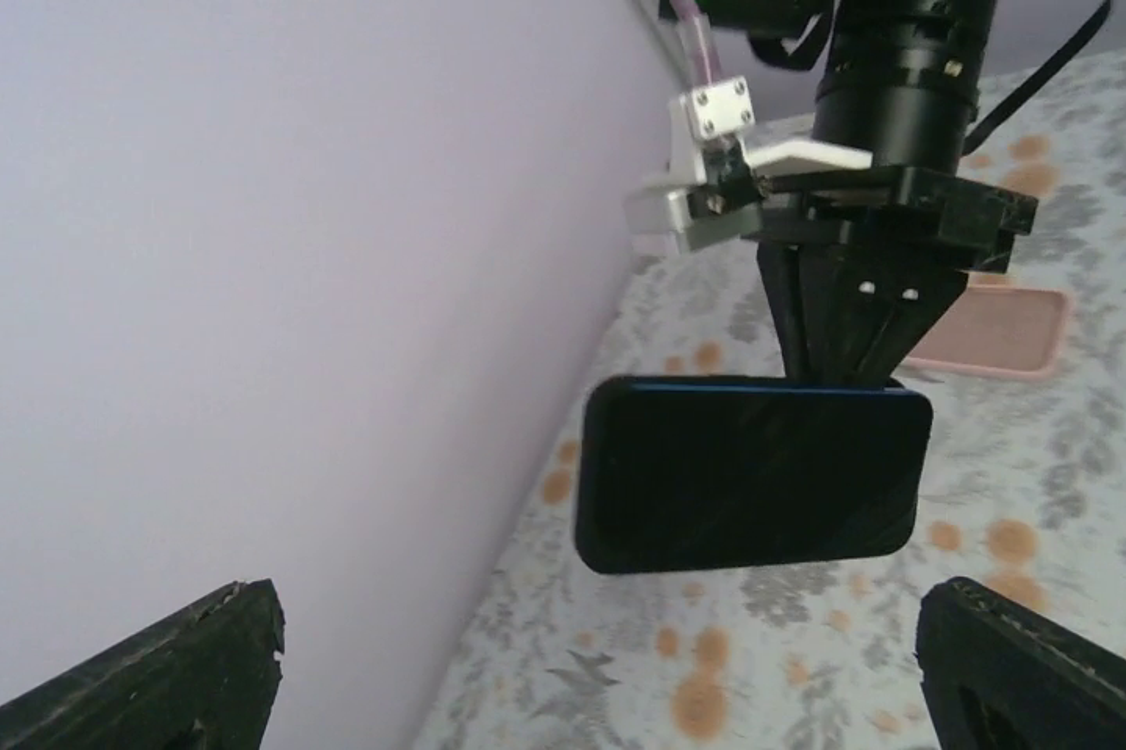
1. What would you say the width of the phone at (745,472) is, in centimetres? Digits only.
7.7
